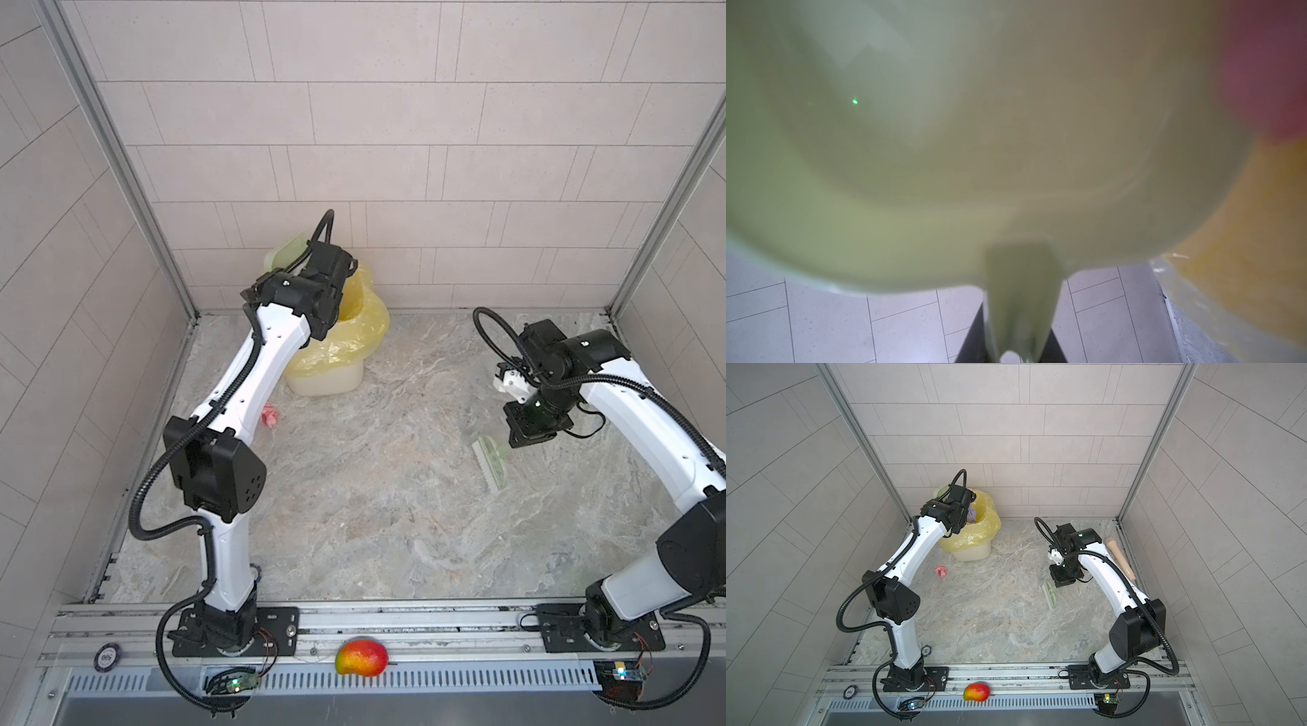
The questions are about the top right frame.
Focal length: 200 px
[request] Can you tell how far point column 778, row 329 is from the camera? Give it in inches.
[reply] ~13.4 inches
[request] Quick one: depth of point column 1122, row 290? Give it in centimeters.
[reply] ~42.8 centimeters
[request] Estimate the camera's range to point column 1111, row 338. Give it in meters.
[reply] ~0.413 meters
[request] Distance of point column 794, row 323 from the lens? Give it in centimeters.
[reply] ~34.5 centimeters
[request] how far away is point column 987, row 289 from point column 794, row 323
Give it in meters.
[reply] ~0.480 meters
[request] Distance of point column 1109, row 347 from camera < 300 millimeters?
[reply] No
